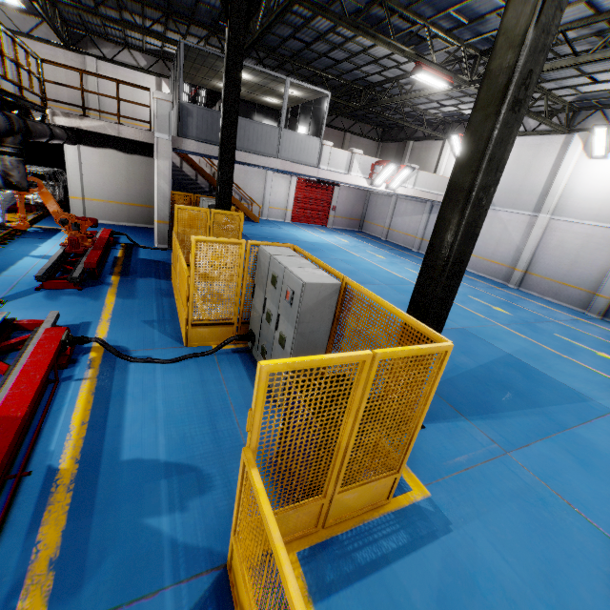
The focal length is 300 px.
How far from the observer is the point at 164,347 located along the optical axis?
19.7 feet

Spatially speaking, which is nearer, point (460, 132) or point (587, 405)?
point (587, 405)

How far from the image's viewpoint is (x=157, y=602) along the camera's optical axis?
2.56 meters

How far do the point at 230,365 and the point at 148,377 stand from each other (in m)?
1.40

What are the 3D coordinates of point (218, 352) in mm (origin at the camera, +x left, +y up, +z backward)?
(1749, -957, -6184)

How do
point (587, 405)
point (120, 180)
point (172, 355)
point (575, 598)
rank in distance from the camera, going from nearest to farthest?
point (575, 598) < point (172, 355) < point (587, 405) < point (120, 180)

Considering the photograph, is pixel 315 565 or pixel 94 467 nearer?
pixel 315 565

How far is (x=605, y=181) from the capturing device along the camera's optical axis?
1411 centimetres

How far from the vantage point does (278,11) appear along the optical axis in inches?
368

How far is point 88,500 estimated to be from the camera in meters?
3.20

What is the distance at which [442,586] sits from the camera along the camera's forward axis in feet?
9.98

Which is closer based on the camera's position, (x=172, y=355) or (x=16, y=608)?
(x=16, y=608)

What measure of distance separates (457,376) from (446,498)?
3561 millimetres

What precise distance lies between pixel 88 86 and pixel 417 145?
2267 cm

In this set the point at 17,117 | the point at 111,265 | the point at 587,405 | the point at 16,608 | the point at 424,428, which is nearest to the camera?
the point at 16,608

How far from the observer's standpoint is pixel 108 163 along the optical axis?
45.2 feet

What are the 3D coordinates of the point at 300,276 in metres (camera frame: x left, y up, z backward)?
(0.06, 0.40, -4.36)

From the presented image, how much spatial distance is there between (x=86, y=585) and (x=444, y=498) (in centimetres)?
393

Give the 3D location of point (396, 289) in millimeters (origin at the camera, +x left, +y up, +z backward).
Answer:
(-3852, 665, -12906)

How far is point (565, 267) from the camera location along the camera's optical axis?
15.5 meters

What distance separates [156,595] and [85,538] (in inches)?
35.4

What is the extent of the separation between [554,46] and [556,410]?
12.0 metres

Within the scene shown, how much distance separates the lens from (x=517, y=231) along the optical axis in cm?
1752
